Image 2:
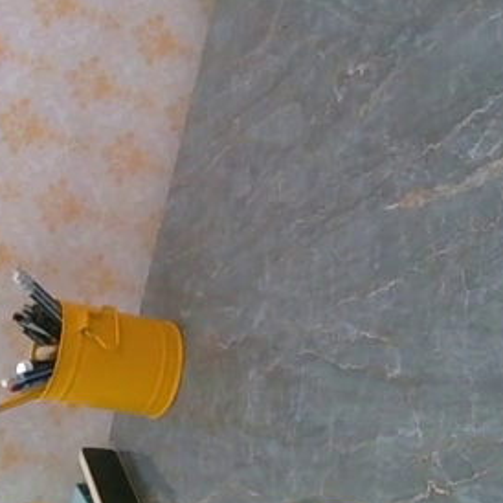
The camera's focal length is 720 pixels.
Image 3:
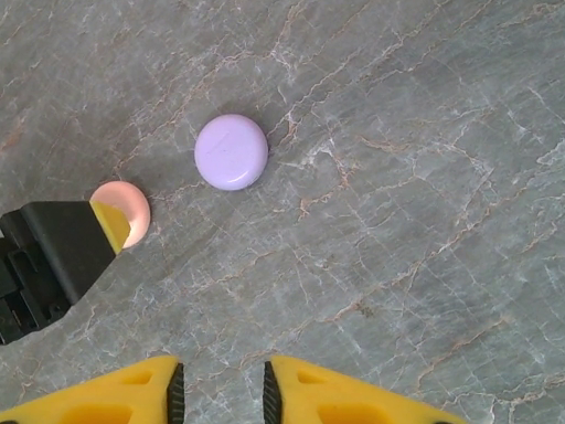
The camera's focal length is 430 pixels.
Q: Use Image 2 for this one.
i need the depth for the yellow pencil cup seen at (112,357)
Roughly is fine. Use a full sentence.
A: The yellow pencil cup seen at (112,357) sits 62 centimeters from the camera.
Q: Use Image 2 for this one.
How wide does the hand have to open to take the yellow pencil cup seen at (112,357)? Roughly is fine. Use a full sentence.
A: A grasp on the yellow pencil cup seen at (112,357) requires a jaw opening of about 11 centimeters.
